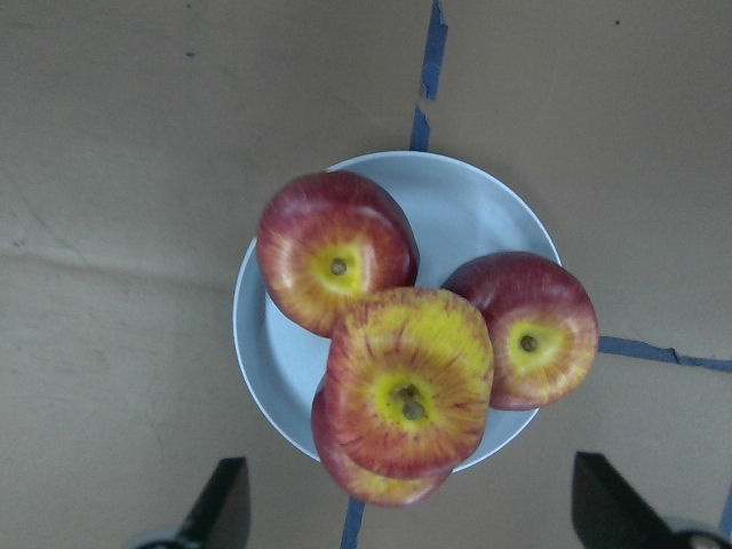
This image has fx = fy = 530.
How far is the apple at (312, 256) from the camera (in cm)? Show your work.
True span ≈ 6.8 cm
Endpoints: (266, 285), (397, 204)
Apparent span = sqrt((397 - 266)^2 + (285 - 204)^2) = 154 px
Distance = focal length * true span / apparent span = 530 * 6.8 / 154 = 23.4 cm
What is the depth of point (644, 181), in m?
0.30
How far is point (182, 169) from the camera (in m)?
0.29
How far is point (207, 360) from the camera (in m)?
0.31
